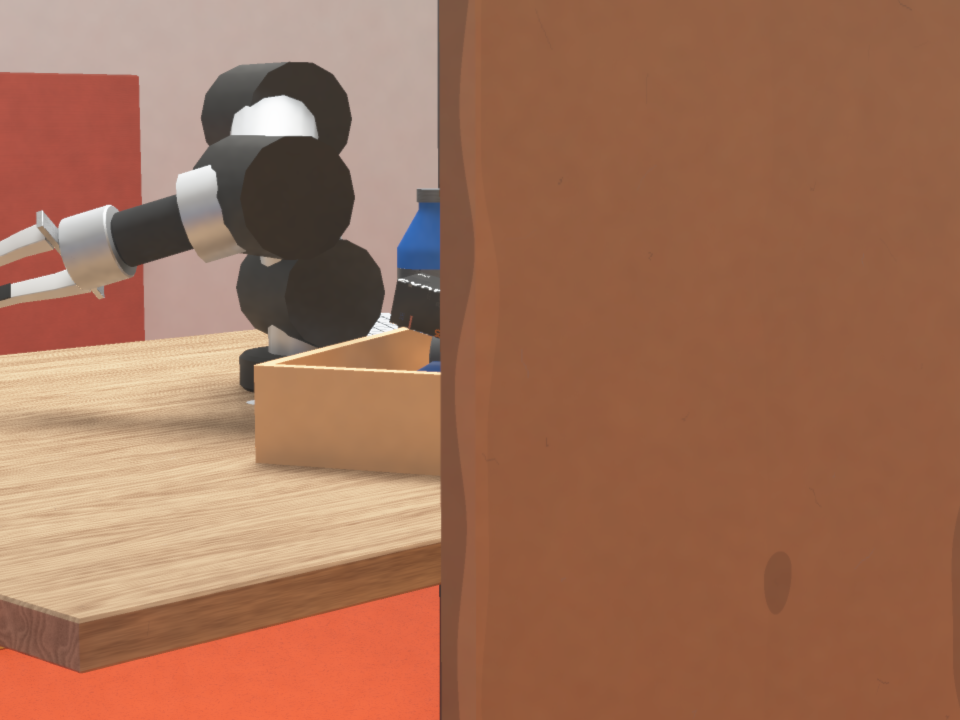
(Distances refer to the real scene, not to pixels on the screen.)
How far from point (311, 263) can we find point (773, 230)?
3.069 feet

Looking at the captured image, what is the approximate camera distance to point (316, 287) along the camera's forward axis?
1.803 m

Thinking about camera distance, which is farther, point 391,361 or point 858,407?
point 391,361

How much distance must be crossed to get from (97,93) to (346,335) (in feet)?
8.000

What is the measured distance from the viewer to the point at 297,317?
5.894 feet

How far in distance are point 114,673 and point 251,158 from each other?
1865 mm

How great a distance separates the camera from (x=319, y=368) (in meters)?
1.430

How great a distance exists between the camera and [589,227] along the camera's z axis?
0.814 metres

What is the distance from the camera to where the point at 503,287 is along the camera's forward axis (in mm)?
778

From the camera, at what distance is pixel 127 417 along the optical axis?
5.522ft

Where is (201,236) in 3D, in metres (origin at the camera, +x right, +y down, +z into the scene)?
(-0.237, -0.105, 1.625)

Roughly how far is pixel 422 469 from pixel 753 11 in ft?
1.972

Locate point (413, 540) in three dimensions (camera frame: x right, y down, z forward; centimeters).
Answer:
(-4.1, 11.2, 118.9)

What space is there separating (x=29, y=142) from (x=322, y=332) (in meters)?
2.353

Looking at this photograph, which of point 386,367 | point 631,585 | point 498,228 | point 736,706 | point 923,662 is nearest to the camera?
point 498,228

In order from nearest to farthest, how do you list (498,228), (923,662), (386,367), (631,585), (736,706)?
(498,228), (631,585), (736,706), (923,662), (386,367)

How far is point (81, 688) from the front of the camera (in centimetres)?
317.0

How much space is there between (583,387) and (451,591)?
0.344 ft

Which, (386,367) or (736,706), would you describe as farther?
(386,367)

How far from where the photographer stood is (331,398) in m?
1.429

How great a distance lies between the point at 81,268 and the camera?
5.414 feet

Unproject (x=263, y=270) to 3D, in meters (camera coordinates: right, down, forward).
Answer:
(-0.208, -0.086, 1.837)
